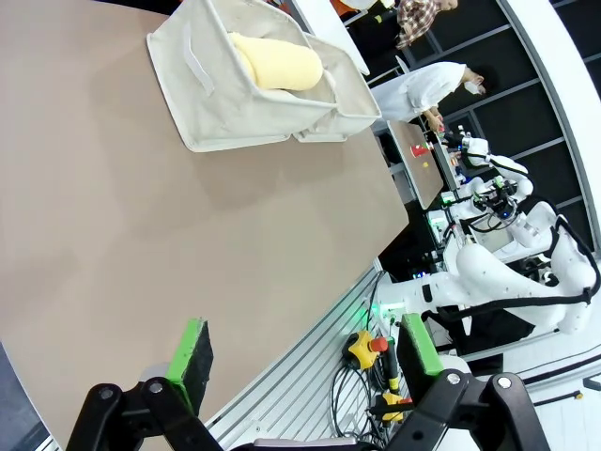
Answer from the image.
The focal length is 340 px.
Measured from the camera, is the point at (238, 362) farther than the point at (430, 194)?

No

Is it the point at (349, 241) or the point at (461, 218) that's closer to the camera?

point at (349, 241)

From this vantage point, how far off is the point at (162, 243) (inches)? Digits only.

14.5

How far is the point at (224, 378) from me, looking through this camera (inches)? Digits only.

14.7

